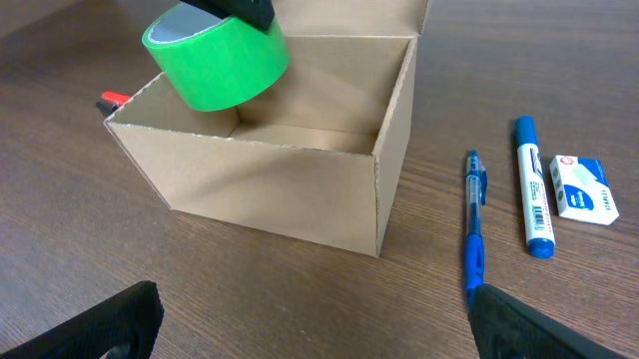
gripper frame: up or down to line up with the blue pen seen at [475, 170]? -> You'd move down.
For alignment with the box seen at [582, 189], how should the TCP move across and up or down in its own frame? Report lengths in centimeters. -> Move 18.9cm right and 3.1cm down.
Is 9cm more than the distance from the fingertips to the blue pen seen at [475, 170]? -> no
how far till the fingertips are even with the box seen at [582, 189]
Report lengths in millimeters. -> The box seen at [582, 189]: 135mm.
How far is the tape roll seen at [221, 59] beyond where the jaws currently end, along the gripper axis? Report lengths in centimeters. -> 14.5cm along the approach axis.
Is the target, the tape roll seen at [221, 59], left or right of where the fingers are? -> Looks like left.
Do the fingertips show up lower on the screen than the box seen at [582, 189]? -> Yes.
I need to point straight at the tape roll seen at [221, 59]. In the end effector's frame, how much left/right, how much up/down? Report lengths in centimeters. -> Move 6.1cm left and 5.5cm up.
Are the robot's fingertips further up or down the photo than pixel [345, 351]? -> The robot's fingertips are further up in the photo.
